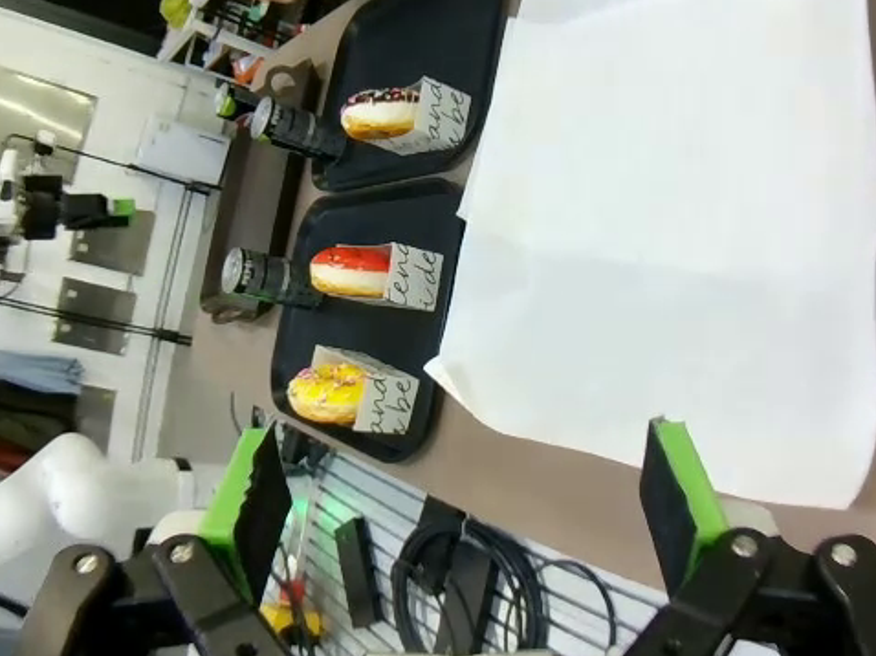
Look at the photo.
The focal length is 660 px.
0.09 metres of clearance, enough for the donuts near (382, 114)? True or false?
true
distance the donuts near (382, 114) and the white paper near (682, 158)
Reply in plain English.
The direct distance between the donuts near (382, 114) and the white paper near (682, 158) works out to 289 millimetres.
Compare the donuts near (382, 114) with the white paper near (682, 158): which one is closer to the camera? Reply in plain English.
Between the donuts near (382, 114) and the white paper near (682, 158), the one that comes first in depth is the white paper.
